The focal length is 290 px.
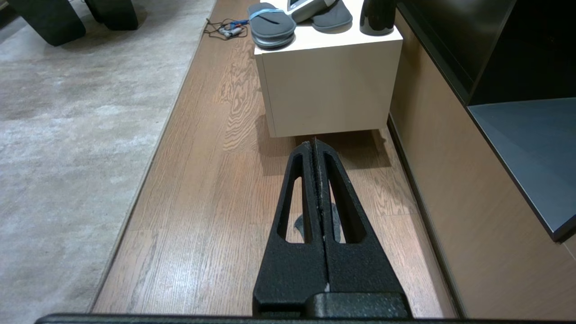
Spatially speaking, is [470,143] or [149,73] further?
[149,73]

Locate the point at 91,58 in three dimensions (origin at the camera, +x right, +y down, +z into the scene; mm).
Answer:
(-1130, -585, 1682)

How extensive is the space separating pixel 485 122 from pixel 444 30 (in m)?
0.275

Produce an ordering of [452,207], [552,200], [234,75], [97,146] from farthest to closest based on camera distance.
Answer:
[234,75], [97,146], [452,207], [552,200]

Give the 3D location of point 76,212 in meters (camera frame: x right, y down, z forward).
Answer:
(-0.686, 0.175, 0.944)

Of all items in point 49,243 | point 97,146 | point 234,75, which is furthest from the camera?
point 234,75

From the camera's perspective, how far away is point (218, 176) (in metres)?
0.993

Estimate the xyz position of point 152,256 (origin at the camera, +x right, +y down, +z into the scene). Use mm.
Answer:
(-377, 278, 818)

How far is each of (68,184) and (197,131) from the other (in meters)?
0.488

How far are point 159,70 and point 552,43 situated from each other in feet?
5.081

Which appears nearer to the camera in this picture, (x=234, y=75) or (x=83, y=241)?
(x=83, y=241)

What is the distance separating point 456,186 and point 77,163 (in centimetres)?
126.1

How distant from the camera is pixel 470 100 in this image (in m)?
0.552

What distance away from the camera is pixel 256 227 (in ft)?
2.769

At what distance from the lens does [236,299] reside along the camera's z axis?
0.715 metres

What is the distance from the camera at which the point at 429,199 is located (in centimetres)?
75.8

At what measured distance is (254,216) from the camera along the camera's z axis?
0.871 meters

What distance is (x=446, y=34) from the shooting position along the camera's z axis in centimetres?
65.9

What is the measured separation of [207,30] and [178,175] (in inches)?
46.08

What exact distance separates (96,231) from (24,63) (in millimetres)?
1500

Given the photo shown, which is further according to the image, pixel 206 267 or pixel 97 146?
pixel 97 146

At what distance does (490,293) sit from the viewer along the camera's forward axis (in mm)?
521

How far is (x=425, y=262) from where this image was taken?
73.0 cm
